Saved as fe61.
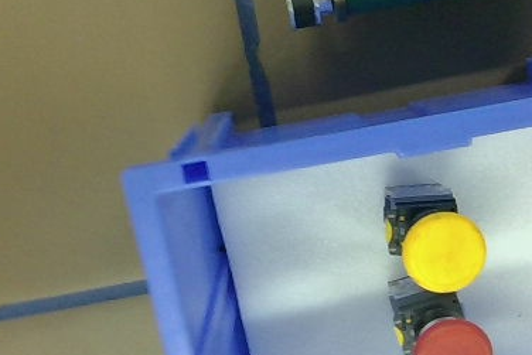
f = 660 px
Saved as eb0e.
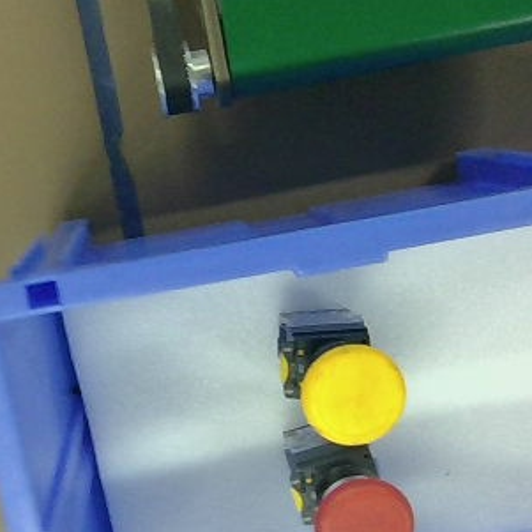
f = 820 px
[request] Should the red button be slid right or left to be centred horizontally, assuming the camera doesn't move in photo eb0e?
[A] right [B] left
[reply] [B]
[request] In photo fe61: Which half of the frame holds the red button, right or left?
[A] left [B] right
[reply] [B]
